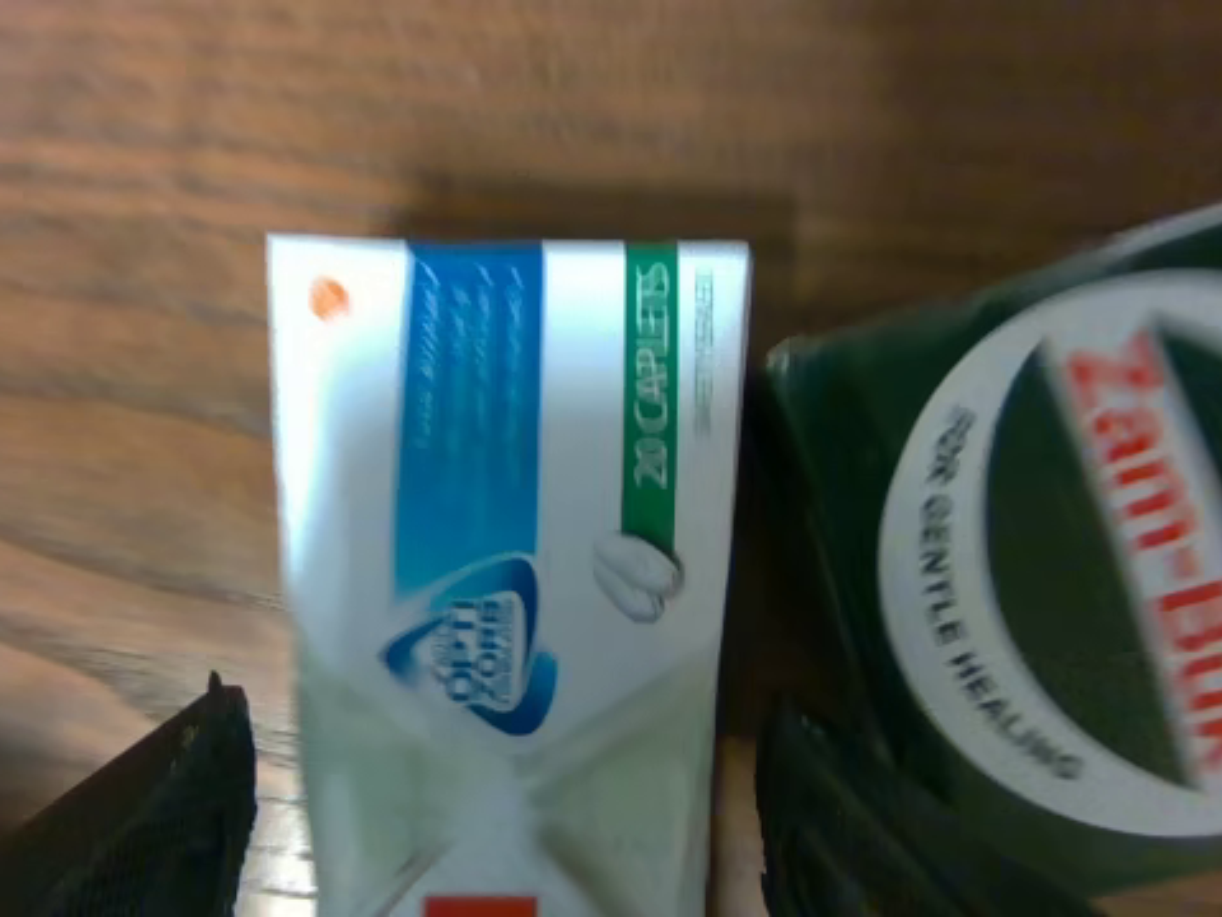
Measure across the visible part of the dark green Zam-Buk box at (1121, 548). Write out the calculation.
True size ≈ 6.1 cm
Edge pixels: (1035, 273), (1220, 861)
Size in the image = √((1220 − 1035)² + (861 − 273)²) = 616 px
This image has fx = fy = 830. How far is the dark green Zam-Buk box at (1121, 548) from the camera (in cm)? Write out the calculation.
Distance = focal length × true size / size in the image = 830 × 6.1 / 616 = 8.2 cm
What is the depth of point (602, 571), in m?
0.084
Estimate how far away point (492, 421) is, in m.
0.085
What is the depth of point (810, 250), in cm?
11.0
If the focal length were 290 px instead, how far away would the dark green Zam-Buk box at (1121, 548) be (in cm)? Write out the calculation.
Distance = focal length × true size / size in the image = 290 × 6.1 / 616 = 2.9 cm
